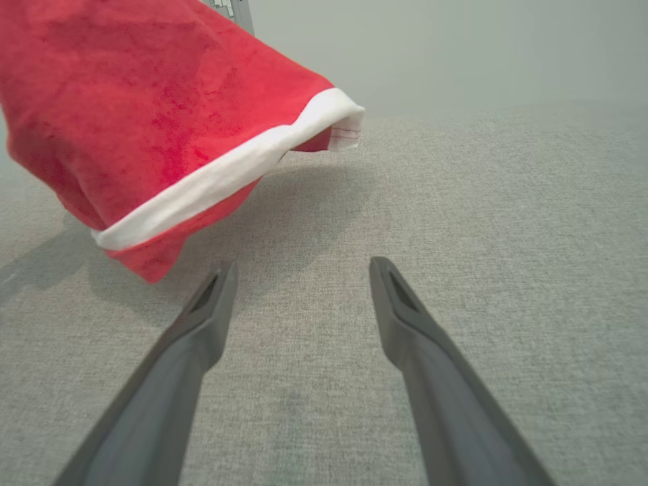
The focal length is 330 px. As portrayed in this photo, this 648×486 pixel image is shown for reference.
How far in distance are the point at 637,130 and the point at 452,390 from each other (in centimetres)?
33.8

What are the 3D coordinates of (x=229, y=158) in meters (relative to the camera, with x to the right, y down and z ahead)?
(-0.042, -0.038, 0.146)

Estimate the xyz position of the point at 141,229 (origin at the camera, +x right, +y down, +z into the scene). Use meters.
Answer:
(-0.075, -0.006, 0.131)

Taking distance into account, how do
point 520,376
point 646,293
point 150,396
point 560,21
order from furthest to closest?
point 560,21
point 646,293
point 520,376
point 150,396

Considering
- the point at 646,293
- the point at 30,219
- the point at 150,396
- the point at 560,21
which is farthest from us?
the point at 560,21

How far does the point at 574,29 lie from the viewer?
0.578 metres

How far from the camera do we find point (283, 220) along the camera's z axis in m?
0.225

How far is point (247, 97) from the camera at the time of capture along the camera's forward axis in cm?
18.6

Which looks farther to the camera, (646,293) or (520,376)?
(646,293)

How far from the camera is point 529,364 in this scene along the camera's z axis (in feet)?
0.475

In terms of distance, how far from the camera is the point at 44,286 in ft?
0.658

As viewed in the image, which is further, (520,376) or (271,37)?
(271,37)

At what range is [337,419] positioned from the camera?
0.134m

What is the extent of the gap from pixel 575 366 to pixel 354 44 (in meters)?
0.610

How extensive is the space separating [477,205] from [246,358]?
16.8cm

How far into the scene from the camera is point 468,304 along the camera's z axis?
0.549 ft

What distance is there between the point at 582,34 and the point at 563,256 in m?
0.619

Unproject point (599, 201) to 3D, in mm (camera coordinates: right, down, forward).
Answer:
(168, -25, 216)

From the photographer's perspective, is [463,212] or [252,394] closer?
[252,394]

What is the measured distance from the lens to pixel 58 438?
0.134 m

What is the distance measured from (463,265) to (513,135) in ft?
0.556

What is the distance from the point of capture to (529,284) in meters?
0.174

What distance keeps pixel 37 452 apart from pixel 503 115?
1.352ft
